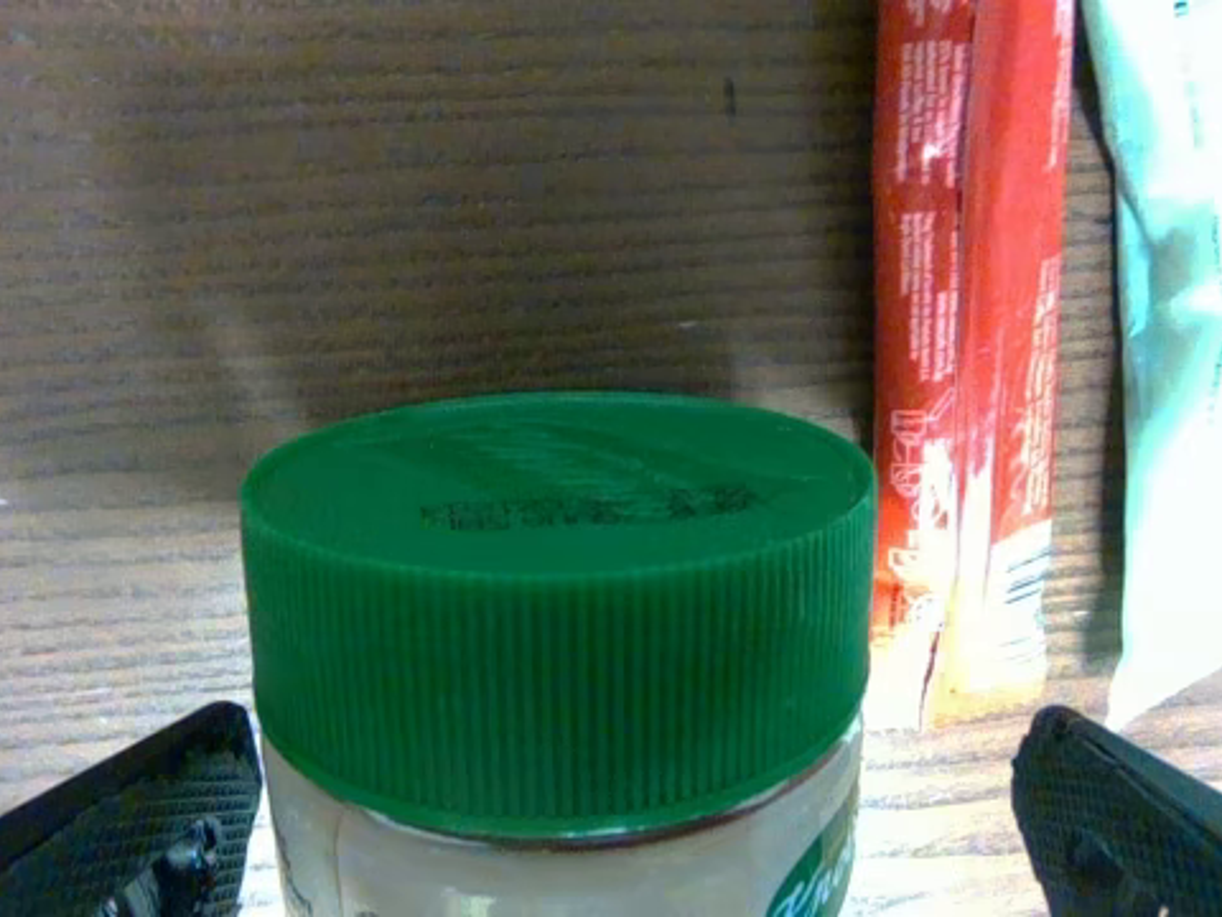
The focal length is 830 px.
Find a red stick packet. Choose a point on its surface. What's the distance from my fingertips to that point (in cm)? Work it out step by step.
Where the fingertips would meet: at (621, 753), depth ≈ 9.5 cm
Red stick packet: at (971, 59), depth ≈ 9.7 cm
Ahead = object depth - fingertip depth = 9.7 - 9.5 = 0.2 cm
Right of the fingertips ≈ 4.1 cm
Down from the fingertips ≈ -8.1 cm
Distance = sqrt(ahead^2 + right^2 + down^2) = sqrt(0.2^2 + 4.1^2 + (-8.1)^2) = 9.1 cm
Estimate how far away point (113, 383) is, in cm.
11.3
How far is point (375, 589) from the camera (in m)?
0.06
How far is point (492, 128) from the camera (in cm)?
11.0
